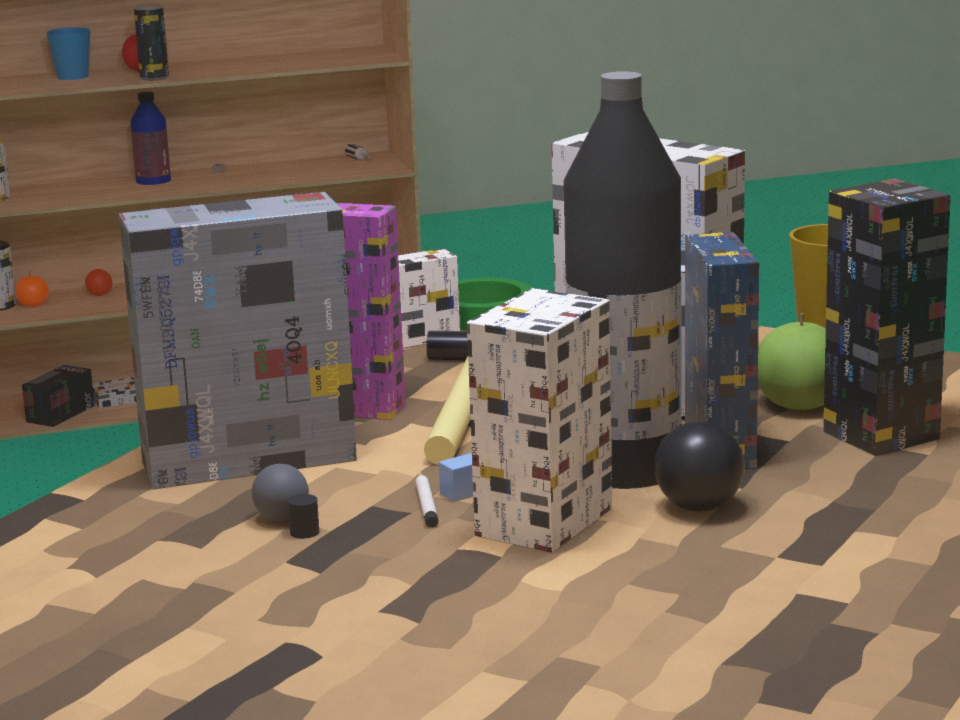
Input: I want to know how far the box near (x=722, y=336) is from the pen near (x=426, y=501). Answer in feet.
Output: That's roughly 0.8 ft.
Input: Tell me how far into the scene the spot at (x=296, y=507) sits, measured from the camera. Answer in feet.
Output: I'd estimate 4.8 ft.
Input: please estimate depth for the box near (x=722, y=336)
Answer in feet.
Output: I'd say 5.0 ft.
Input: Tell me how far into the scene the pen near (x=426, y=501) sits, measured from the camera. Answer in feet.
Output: It's 4.9 ft away.
